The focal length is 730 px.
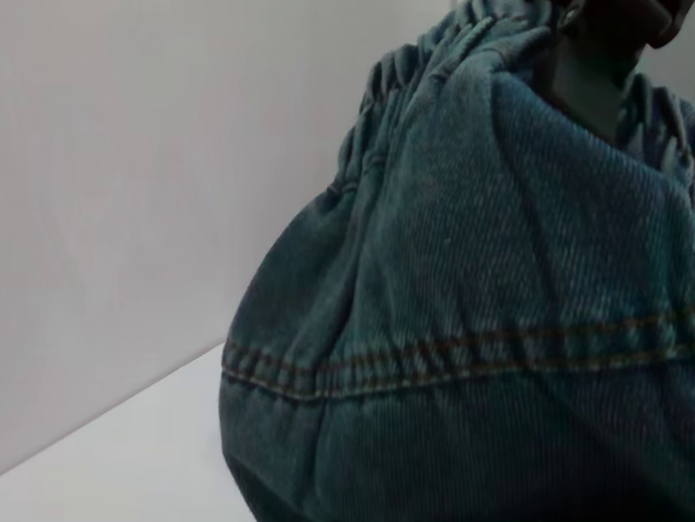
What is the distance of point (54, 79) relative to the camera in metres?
0.442

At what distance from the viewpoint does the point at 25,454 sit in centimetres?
46.4

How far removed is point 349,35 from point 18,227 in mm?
424

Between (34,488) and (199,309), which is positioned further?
(199,309)

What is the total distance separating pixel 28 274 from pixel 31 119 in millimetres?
93

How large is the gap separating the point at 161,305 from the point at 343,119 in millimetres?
312

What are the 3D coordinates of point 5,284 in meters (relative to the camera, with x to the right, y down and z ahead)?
(-0.202, 0.014, 0.433)

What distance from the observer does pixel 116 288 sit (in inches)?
20.34

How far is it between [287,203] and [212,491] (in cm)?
34.4

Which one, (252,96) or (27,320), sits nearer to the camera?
(27,320)

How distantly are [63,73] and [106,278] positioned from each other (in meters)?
0.139

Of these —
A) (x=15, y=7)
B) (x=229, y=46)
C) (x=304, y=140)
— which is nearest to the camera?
(x=15, y=7)

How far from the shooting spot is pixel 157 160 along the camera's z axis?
53.1cm

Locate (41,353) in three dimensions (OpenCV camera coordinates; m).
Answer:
(-0.194, 0.059, 0.464)

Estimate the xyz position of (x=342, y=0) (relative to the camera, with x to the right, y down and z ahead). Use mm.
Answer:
(-5, -253, 724)

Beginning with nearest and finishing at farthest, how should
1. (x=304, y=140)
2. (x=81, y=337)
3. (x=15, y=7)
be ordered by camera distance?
(x=15, y=7), (x=81, y=337), (x=304, y=140)

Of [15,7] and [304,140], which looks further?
[304,140]

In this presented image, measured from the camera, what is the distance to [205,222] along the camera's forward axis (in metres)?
0.593

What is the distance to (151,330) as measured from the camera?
0.557 metres

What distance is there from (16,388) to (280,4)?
1.238 ft

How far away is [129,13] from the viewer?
1.585 feet

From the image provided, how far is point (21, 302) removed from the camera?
0.444 m

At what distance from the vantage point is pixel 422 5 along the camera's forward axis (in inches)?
35.21
